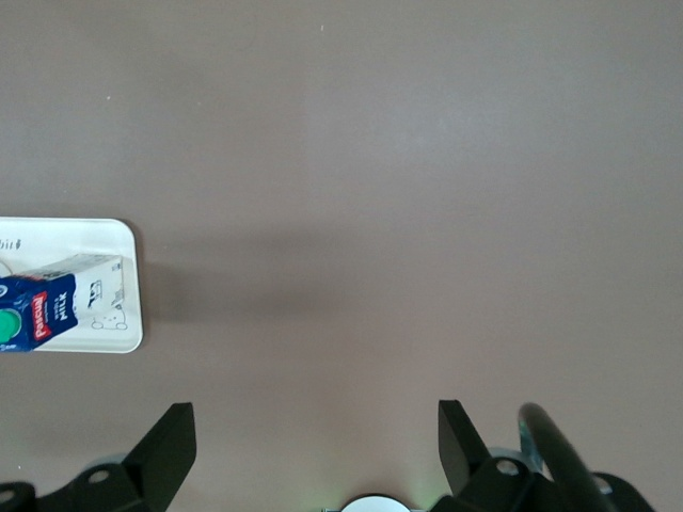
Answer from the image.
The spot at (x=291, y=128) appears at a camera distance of 23.5 inches.
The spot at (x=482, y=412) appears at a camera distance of 26.6 inches.
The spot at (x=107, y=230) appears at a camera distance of 25.1 inches.
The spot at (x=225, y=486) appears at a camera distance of 28.7 inches.
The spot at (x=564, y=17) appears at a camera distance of 21.7 inches.
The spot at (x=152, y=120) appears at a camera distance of 23.7 inches.
